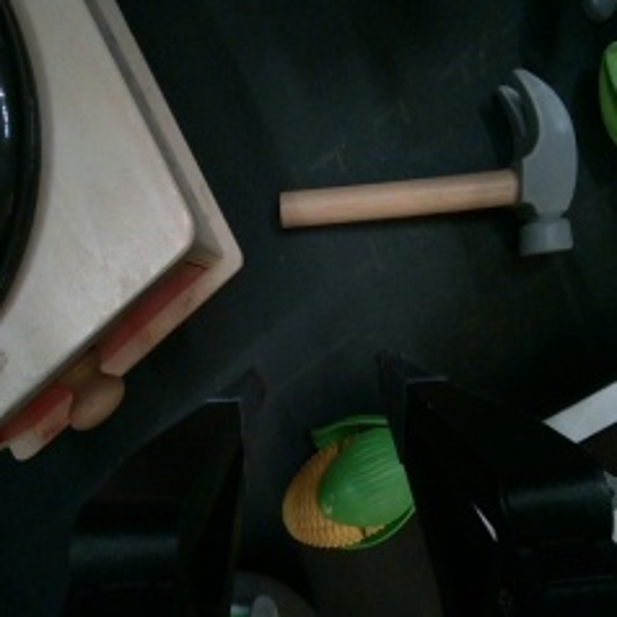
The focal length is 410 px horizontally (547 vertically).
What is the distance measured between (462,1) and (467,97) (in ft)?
0.119

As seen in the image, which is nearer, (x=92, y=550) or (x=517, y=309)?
(x=92, y=550)

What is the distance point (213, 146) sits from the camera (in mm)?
209

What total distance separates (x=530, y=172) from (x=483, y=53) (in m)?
0.055

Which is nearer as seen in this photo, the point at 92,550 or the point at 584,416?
the point at 92,550

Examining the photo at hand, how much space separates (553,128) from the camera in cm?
18.4

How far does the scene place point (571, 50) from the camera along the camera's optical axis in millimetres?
203

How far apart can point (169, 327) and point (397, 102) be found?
0.470 ft

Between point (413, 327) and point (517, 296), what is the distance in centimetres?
5.5

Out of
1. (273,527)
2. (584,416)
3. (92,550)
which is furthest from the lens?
(273,527)

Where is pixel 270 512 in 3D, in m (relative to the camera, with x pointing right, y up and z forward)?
(-0.020, -0.081, 0.215)

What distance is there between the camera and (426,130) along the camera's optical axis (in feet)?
0.677

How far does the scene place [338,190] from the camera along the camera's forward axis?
7.75 inches

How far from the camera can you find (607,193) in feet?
0.673

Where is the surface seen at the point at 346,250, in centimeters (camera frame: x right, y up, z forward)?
(1.9, 2.2, 20.9)

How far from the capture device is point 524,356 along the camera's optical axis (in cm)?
20.9

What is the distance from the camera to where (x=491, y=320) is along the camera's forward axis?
209 mm
